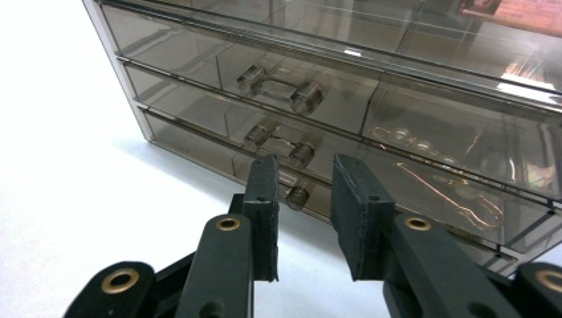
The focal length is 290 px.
A straight line from the lowest handle located at (298, 195) to the top handle located at (281, 90) would be 6.6 centimetres long.
The estimated depth of the lowest handle located at (298, 195) from the camera is 16.1 centimetres.
The depth of the cabinet located at (345, 85) is 10.9 centimetres.
From the viewpoint, the point at (109, 101) is farther than the top handle located at (281, 90) by approximately 14.0 centimetres.
